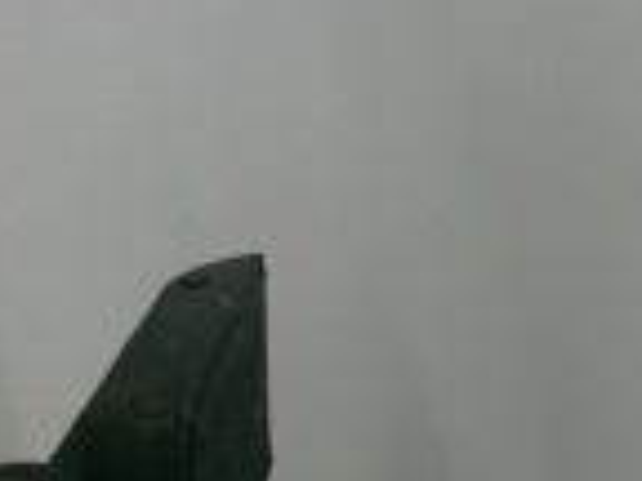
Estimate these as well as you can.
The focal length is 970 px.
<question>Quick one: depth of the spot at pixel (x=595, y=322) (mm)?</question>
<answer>202 mm.</answer>
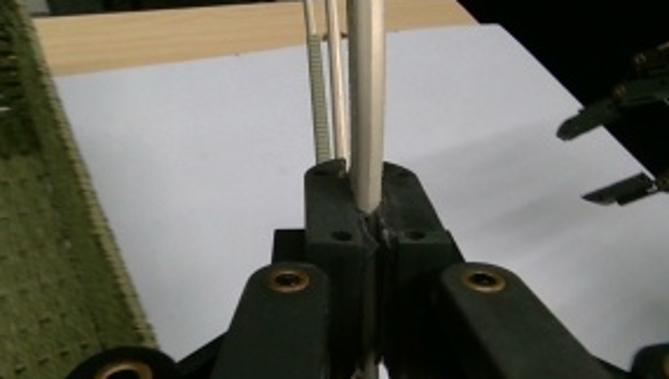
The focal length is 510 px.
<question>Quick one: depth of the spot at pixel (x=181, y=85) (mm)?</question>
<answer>443 mm.</answer>
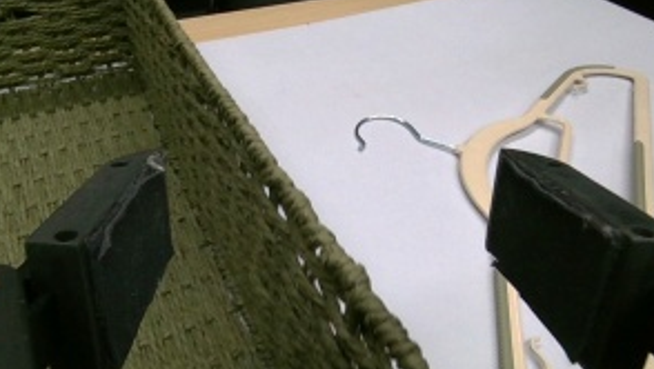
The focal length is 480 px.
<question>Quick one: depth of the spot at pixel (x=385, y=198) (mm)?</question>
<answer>329 mm.</answer>
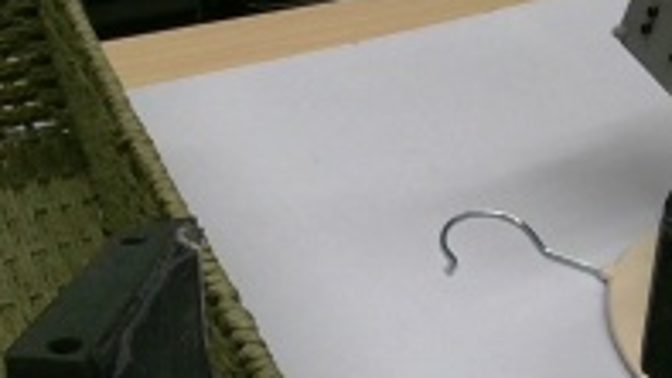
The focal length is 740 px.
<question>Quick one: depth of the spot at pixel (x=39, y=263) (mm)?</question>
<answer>333 mm.</answer>
